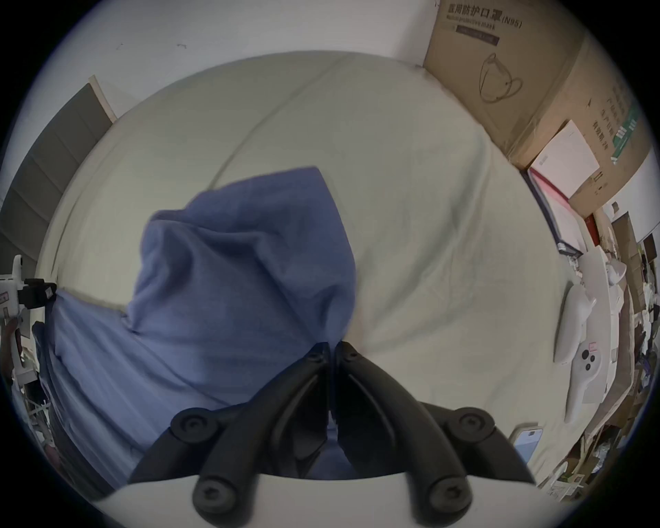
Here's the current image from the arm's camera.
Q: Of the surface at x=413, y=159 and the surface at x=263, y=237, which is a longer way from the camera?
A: the surface at x=413, y=159
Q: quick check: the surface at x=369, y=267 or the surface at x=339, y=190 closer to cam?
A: the surface at x=369, y=267
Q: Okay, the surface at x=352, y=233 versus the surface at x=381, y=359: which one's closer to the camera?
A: the surface at x=381, y=359
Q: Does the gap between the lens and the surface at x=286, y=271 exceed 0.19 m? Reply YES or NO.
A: NO
